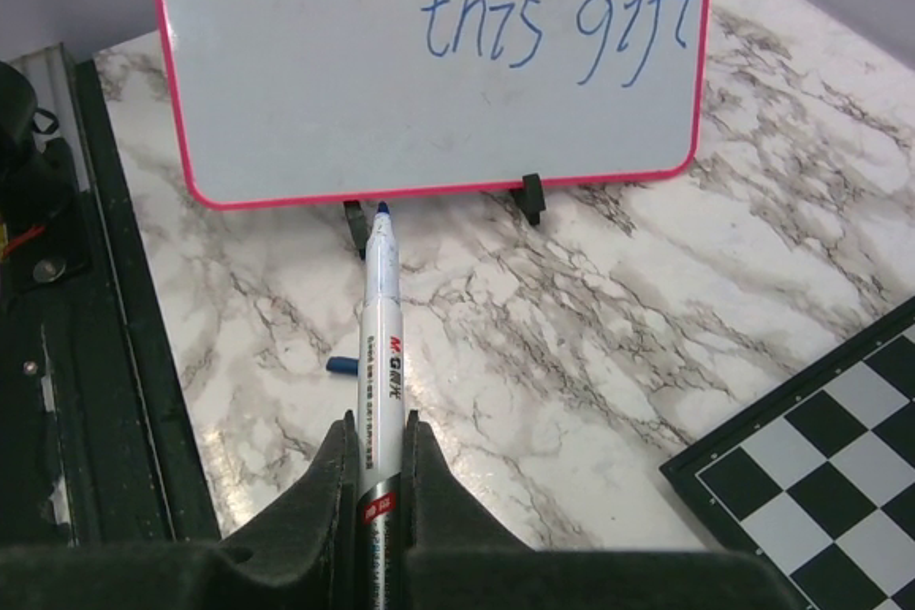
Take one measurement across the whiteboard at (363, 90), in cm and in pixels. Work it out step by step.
Physical size ≈ 41.8 cm
Edge pixels: (171, 90), (702, 90)
Size in pixels = 702 - 171 = 531 px
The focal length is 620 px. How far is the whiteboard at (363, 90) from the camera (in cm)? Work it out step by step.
Distance = focal length · physical size / size in pixels = 620 · 41.8 / 531 = 48.8 cm
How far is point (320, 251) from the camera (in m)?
0.534
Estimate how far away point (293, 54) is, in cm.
46.3
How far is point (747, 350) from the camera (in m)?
0.439
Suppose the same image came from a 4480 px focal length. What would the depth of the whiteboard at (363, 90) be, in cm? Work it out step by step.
Distance = focal length · physical size / size in pixels = 4480 · 41.8 / 531 = 352.7 cm
